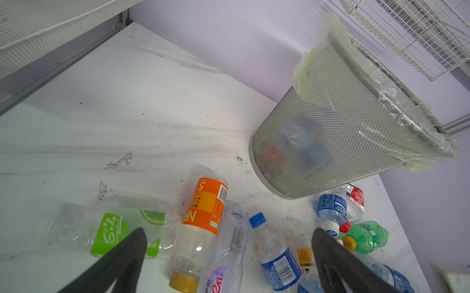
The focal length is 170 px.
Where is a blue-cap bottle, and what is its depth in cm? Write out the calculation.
Location: (275, 255)
Endpoints: (258, 257), (286, 244)
Span in the image = √((286 - 258)² + (257 - 244)²) = 31 px
Real span ≈ 5.6 cm
Depth = focal length · real span / span in the image = 170 · 5.6 / 31 = 30.7 cm
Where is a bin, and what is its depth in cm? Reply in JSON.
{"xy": [330, 131], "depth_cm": 26.1}
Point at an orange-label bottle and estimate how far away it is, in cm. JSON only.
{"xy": [207, 206], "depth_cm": 26.4}
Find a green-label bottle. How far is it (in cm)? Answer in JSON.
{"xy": [109, 233], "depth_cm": 19.5}
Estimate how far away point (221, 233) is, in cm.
28.6
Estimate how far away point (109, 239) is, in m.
0.19
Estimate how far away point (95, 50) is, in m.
0.39
